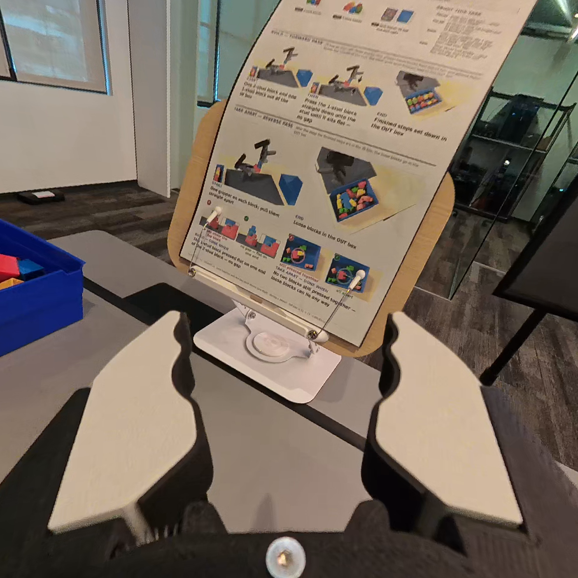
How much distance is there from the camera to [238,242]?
0.449 meters

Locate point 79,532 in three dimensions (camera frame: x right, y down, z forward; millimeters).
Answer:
(-36, 42, 53)

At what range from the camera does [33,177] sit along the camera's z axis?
8.900 ft

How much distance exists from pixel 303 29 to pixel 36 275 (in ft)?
1.687

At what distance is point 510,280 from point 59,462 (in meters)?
0.850

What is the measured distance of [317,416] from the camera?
1.506 feet

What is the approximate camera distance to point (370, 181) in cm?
38.5

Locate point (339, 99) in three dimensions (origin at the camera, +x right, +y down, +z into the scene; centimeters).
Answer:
(5.9, -21.2, 40.7)

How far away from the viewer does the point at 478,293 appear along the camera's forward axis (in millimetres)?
2931

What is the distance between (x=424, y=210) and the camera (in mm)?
363

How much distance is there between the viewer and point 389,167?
378 millimetres

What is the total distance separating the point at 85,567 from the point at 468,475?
0.230 ft

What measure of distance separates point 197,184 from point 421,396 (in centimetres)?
45.7

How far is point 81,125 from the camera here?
9.546ft

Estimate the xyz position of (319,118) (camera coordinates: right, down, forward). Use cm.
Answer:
(3.6, -19.3, 41.1)

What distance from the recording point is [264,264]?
0.433 meters
